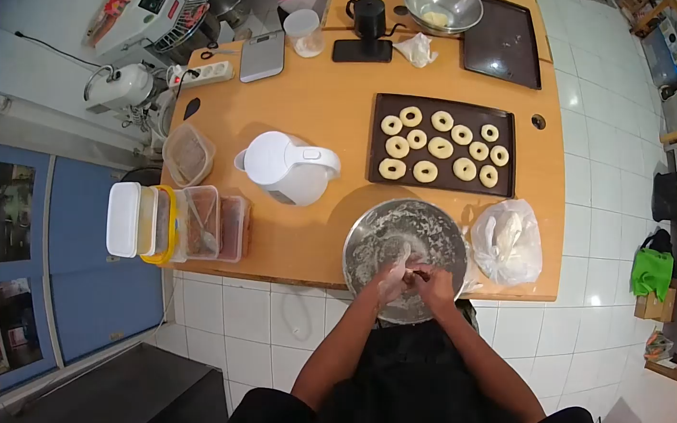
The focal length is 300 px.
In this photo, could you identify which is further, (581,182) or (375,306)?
(581,182)

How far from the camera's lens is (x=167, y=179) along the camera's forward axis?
769 mm

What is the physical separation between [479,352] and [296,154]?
18.42 inches

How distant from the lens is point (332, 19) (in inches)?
30.12

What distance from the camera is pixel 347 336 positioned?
44.9 cm

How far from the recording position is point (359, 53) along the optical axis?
0.74 meters

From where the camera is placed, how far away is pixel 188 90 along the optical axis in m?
0.81

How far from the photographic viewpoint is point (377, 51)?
2.466 feet

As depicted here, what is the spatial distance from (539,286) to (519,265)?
0.446 ft

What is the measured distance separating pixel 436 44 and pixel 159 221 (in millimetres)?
842

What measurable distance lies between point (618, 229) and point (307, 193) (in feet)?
5.91

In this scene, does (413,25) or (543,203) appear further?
(413,25)

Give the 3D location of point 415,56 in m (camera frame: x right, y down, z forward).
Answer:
(0.188, -0.415, 0.682)

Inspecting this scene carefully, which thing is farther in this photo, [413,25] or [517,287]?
[413,25]

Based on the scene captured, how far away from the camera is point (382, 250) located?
0.69 metres

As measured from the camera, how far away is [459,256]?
595 mm

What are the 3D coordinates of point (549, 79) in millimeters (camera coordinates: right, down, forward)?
(597, -421, 643)

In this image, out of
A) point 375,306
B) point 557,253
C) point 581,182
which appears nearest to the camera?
point 375,306

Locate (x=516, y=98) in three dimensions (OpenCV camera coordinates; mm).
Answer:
(474, -332, 663)

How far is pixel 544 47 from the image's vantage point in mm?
654

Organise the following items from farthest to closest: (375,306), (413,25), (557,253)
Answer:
(413,25)
(557,253)
(375,306)

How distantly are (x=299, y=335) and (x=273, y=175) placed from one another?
3.789 ft

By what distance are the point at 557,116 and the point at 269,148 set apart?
768 mm
